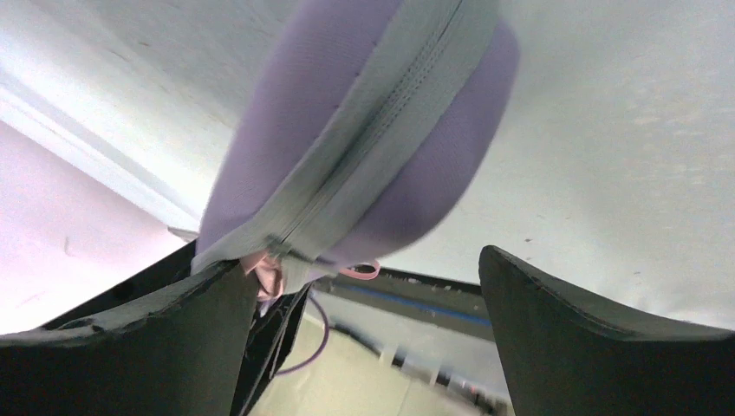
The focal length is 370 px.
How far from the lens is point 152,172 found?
40.8 cm

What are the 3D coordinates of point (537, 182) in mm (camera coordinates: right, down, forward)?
(68, -11, 150)

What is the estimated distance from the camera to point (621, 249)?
0.538ft

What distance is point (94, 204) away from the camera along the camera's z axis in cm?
66.8

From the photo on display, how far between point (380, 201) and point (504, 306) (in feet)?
0.18

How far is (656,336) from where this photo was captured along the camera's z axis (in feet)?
0.20

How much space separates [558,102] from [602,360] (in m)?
0.08

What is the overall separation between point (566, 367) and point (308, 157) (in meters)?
0.08

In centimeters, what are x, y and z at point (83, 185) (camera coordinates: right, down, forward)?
(-50.9, -4.4, 65.4)

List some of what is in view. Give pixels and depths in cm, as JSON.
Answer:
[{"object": "case", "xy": [287, 147], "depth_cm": 10.6}]

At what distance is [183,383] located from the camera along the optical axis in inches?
3.42

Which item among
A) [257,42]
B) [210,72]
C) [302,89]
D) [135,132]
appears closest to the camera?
[302,89]

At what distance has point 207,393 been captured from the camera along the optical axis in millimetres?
99

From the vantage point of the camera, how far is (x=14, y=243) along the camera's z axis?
594mm

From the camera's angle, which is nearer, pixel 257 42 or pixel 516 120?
pixel 516 120

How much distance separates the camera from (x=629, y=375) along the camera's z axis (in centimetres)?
6.3

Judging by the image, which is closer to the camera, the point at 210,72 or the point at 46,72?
the point at 210,72

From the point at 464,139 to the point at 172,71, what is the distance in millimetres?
172
